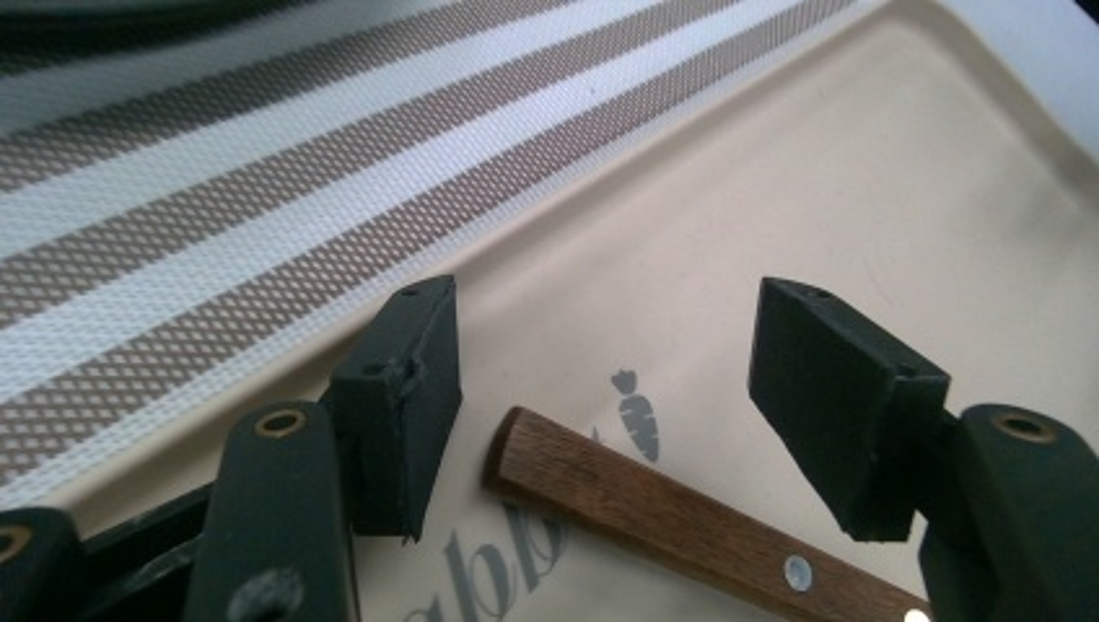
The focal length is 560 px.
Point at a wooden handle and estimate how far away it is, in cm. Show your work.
Position in the image: (675, 519)
Endpoints: (684, 571), (717, 504)
Size in pixels = sqrt((717 - 684)^2 + (571 - 504)^2) = 75 px
Real size: about 1.4 cm
Distance from the camera = focal length * real size / size in pixels = 560 * 1.4 / 75 = 10.5 cm
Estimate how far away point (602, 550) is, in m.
0.11
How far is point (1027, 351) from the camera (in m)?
0.19
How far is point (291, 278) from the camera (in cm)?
11.0
